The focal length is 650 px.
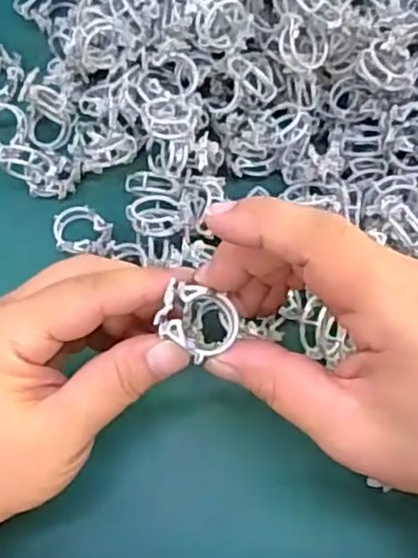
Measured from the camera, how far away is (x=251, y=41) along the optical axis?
1.106ft

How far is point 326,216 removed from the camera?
0.196 meters

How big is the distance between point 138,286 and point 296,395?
0.067 metres

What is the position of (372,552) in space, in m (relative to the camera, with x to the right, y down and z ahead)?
(0.071, 0.120, 0.295)

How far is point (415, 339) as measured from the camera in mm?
193

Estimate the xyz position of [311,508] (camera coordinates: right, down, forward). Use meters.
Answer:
(0.046, 0.103, 0.299)

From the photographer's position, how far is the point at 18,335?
225 millimetres

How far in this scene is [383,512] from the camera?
0.299 metres

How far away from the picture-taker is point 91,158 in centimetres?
33.5

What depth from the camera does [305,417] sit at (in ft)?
0.730

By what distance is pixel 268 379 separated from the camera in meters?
0.226

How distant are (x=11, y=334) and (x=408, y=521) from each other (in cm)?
19.5

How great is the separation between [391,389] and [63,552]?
173 mm

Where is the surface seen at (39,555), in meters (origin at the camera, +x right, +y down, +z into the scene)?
(-0.075, 0.121, 0.289)

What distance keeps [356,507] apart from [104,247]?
170mm

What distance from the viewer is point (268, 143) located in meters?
0.338
